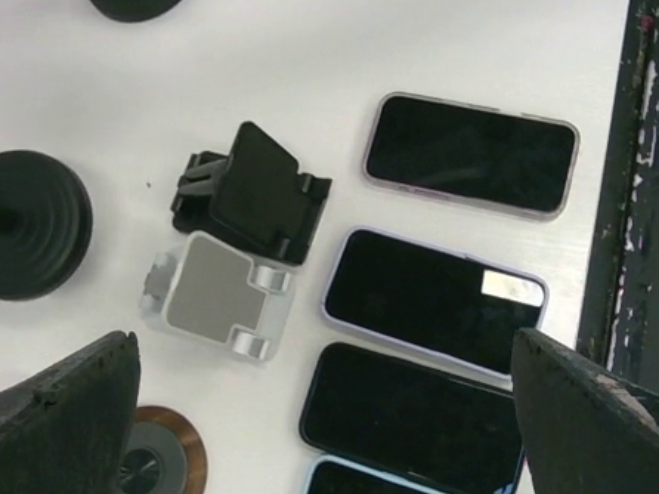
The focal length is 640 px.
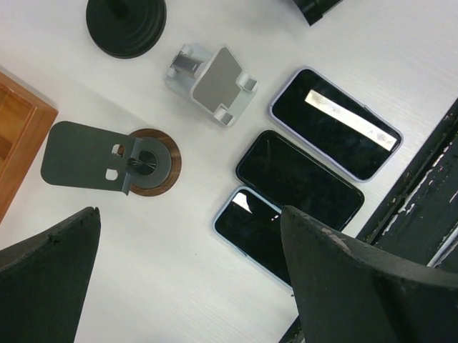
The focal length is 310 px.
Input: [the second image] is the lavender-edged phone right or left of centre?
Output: Right
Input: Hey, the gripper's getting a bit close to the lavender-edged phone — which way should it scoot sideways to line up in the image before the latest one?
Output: Right
